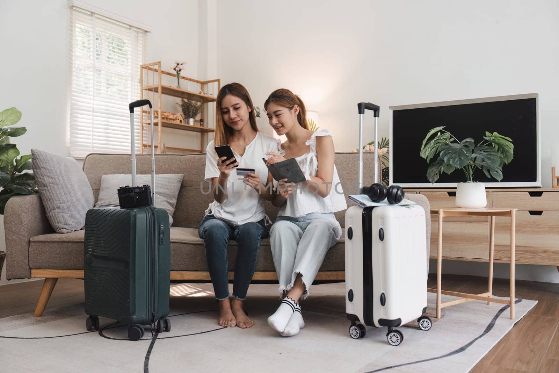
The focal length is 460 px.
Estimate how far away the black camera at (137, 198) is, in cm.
178.1
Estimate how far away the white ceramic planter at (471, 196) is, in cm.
218.9
